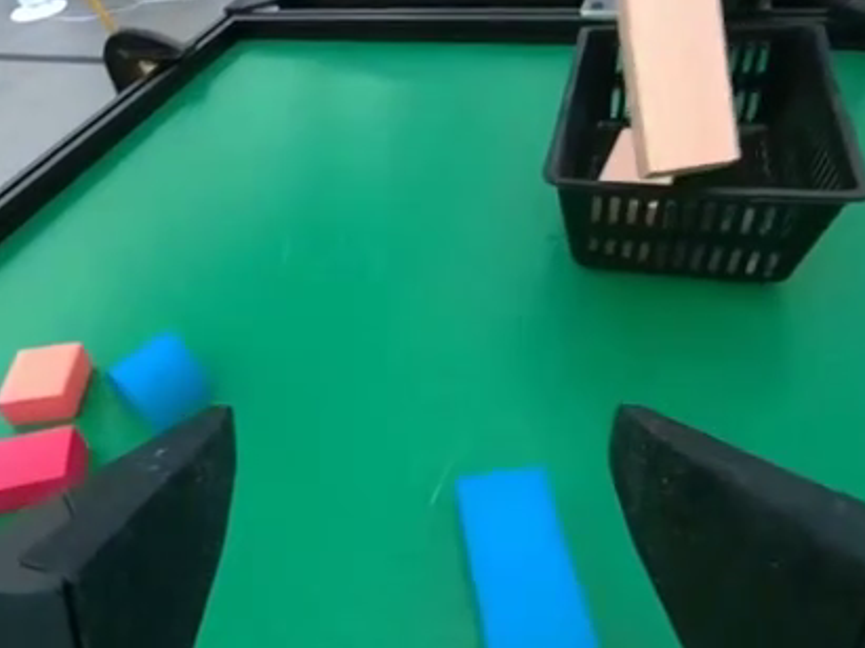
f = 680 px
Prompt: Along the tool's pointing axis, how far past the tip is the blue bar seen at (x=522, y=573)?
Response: 0.064 meters.

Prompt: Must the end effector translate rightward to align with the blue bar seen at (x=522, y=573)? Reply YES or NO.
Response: YES.

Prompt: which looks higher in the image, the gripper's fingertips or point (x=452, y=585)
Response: The gripper's fingertips.

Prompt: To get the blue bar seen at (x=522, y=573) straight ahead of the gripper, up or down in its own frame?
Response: Down.

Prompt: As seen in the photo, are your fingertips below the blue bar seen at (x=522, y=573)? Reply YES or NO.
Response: NO.

